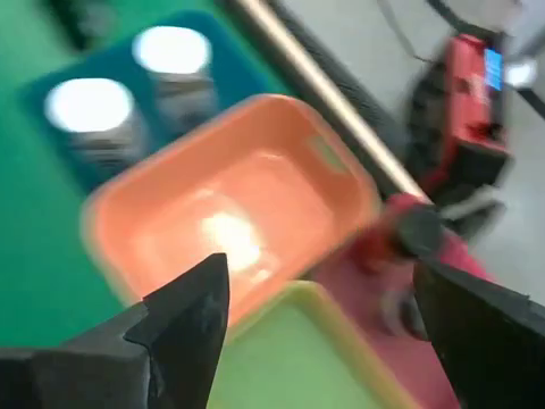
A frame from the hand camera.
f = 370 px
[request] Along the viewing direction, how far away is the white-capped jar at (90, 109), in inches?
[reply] Estimated at 10.4 inches.
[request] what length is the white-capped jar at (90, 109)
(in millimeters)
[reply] Approximately 76 millimeters.
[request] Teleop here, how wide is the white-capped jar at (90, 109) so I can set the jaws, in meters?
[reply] Looks like 0.049 meters.
